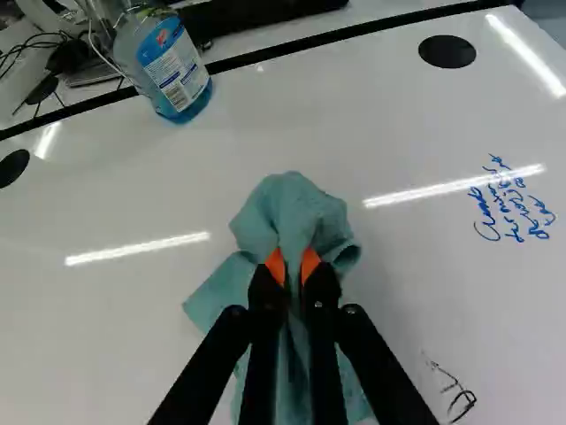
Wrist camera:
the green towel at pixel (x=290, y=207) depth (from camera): 14.6 cm
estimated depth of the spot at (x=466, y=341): 20.0 cm
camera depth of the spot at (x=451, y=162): 27.1 cm
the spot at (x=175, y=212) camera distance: 29.7 cm
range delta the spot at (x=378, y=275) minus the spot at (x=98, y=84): -19.6 cm
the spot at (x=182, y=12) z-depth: 42.9 cm
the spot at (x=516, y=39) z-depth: 33.8 cm
